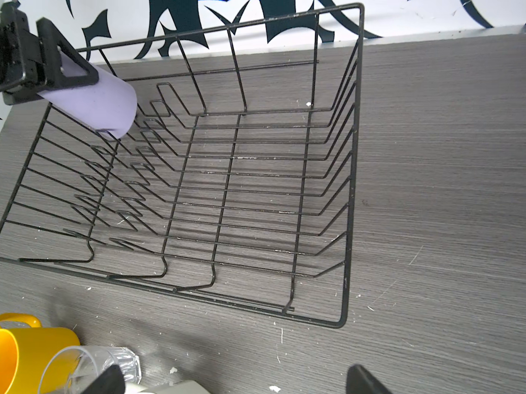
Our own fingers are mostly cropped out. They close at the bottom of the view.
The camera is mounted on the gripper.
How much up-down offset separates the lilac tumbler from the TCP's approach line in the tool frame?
Up by 7.4 centimetres
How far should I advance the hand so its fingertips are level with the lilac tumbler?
31.7 centimetres
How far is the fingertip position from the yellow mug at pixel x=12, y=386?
34.3 centimetres
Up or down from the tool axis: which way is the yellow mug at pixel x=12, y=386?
Down
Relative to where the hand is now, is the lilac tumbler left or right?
Left
